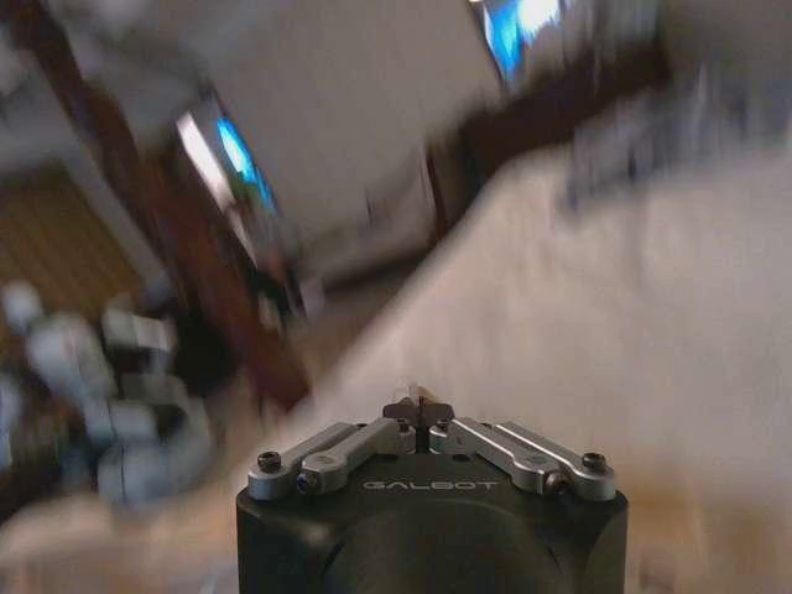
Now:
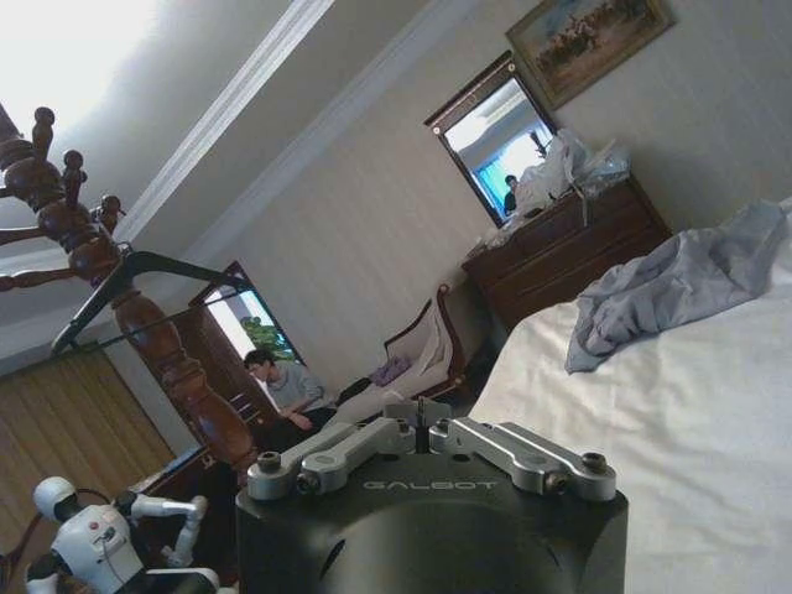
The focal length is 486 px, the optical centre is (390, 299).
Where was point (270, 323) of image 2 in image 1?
[252, 174]
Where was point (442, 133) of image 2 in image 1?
out of view
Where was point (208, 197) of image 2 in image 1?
[186, 14]
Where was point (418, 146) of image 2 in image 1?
out of view
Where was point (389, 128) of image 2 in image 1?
out of view
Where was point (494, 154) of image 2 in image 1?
[511, 3]
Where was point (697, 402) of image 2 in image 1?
[680, 259]
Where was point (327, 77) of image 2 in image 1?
out of view
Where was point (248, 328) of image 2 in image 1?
[229, 178]
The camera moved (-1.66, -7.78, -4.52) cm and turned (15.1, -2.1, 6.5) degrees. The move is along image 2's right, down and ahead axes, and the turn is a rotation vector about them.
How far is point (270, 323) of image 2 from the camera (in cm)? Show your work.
Same point in image 1: (252, 174)
Lens distortion: small
Corrected for the turn = (252, 174) rotated by (-15.1, 2.1, -6.5) degrees = (269, 320)
Shift in y = 320 − 323 = -3 px, too small to triangulate
Estimated depth ≈ 497.1 cm
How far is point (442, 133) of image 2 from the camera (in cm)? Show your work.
Same point in image 1: out of view, so can't triangulate
Estimated depth ≈ 357.0 cm
